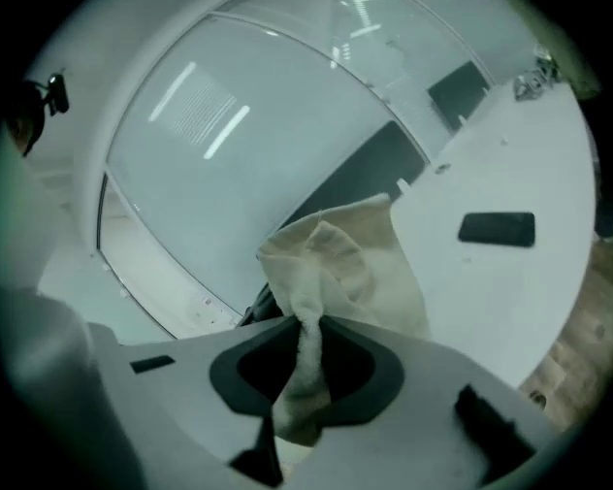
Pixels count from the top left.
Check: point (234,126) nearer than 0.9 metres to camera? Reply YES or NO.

YES

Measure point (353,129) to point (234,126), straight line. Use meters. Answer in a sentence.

As the crow flies, point (353,129) to point (234,126) is 0.487 metres.

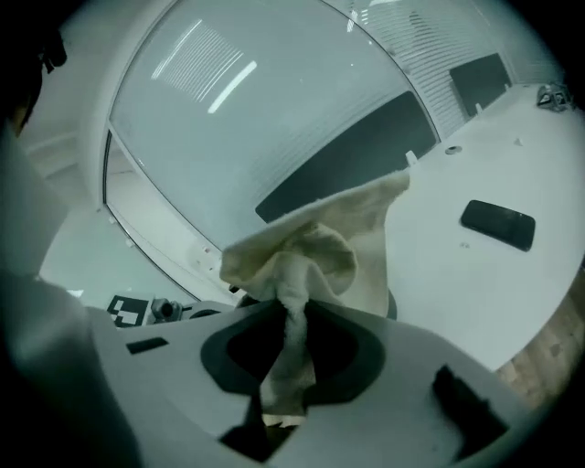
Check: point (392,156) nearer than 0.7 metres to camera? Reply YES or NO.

YES

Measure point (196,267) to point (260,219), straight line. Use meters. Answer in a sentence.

As the crow flies, point (196,267) to point (260,219) is 1.286 metres.

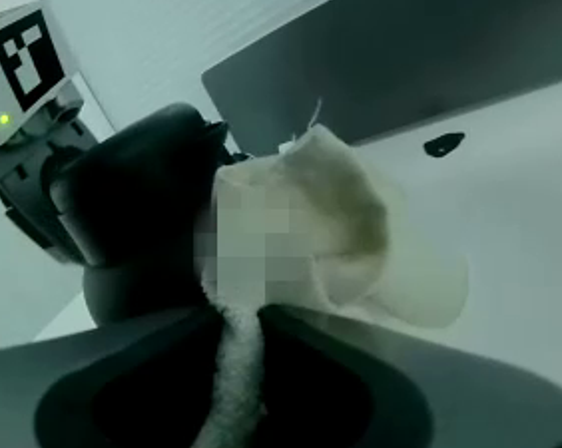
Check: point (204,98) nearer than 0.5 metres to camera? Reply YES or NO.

NO

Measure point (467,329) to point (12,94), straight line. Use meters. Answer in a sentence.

As the crow flies, point (467,329) to point (12,94) is 0.340 metres.

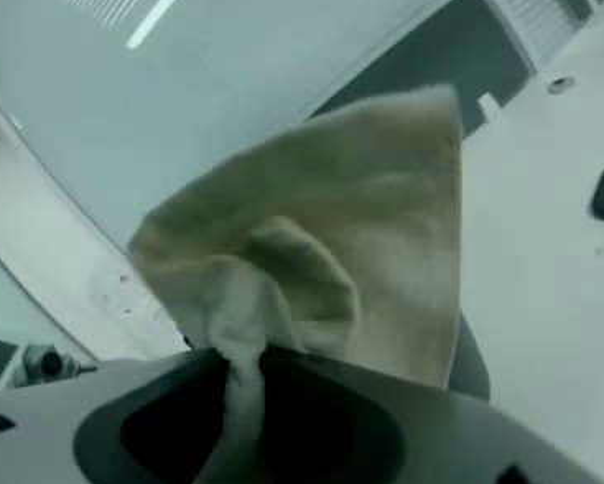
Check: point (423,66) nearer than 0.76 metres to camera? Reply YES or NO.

YES

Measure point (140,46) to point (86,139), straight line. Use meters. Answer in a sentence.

As the crow flies, point (140,46) to point (86,139) is 0.309 metres.

